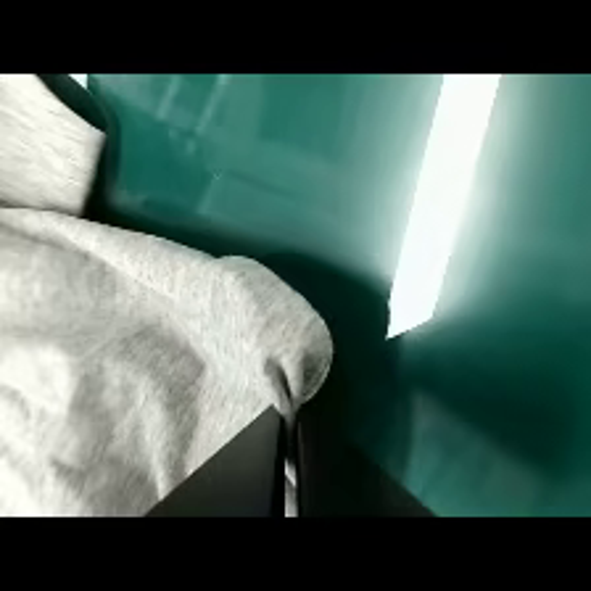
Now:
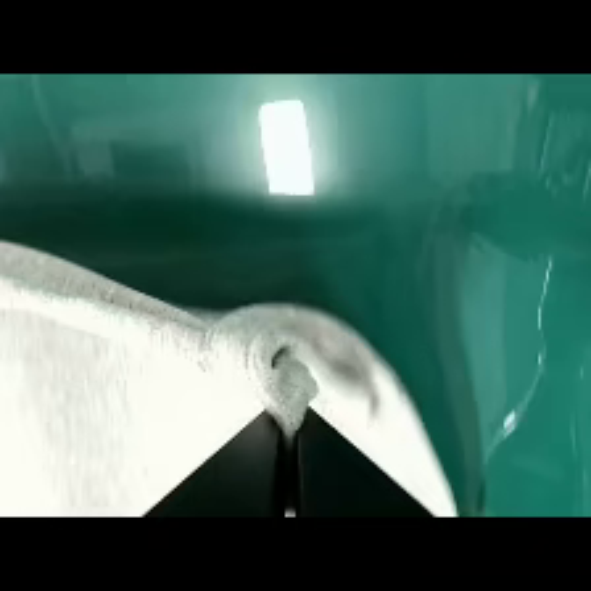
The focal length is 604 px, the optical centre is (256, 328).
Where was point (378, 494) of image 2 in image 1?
on the gripper
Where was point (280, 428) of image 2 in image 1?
on the gripper
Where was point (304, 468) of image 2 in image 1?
on the gripper
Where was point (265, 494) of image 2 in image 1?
on the gripper
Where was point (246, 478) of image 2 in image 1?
on the gripper
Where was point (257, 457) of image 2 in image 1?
on the gripper
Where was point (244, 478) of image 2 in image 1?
on the gripper
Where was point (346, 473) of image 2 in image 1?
on the gripper
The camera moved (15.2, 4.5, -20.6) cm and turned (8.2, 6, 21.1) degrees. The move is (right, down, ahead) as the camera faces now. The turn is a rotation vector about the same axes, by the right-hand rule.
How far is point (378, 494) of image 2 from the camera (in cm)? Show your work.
Same point in image 1: it moves with the camera, so can't triangulate
Depth by eye ≈ 11.0 cm
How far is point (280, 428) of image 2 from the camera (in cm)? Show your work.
Same point in image 1: it moves with the camera, so can't triangulate
Depth by eye ≈ 14.5 cm
